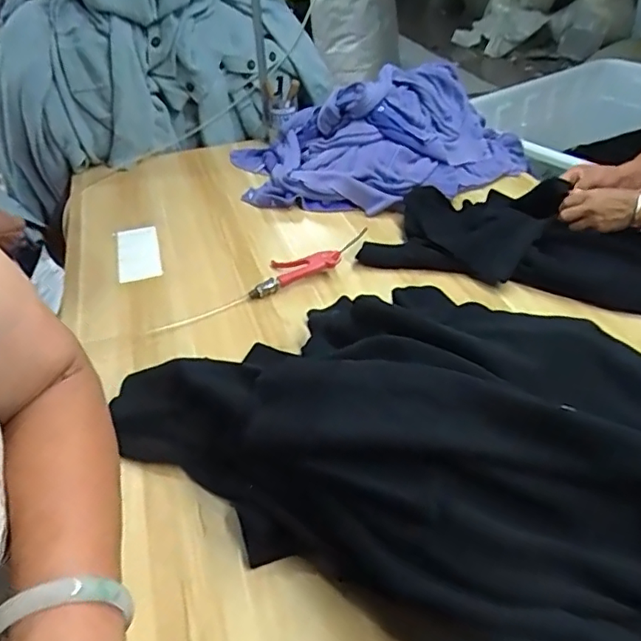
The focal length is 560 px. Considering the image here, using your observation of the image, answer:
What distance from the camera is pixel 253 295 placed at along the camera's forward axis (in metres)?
0.916

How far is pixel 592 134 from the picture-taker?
2.098 metres

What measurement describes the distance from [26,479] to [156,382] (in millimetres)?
358

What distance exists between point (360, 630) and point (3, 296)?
1.394ft

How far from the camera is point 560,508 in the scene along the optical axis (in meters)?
0.445

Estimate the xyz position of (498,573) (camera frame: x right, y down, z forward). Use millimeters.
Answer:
(139, 199, 436)

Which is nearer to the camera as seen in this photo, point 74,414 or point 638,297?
point 74,414

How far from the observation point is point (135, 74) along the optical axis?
4.246ft

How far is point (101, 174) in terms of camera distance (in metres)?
1.308

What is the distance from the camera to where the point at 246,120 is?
1.456 meters

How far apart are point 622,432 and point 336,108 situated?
95.7 centimetres

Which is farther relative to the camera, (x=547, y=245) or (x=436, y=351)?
(x=547, y=245)

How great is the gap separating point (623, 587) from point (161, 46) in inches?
53.01

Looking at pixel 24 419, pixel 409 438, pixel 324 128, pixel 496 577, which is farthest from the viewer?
pixel 324 128

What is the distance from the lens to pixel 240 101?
1440 mm

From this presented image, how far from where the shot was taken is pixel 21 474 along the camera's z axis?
31.1 centimetres

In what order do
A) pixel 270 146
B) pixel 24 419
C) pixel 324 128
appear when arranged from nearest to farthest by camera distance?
pixel 24 419, pixel 324 128, pixel 270 146

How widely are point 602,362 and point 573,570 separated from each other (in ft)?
0.644

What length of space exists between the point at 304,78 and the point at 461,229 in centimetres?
77.5

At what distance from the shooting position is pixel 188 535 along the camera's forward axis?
1.959 feet

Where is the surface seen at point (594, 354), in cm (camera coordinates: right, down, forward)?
(26.2, 3.2, 53.0)

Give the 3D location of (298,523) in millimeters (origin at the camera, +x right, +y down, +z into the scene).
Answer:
(-21, 198, 542)

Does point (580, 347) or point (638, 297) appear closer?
point (580, 347)
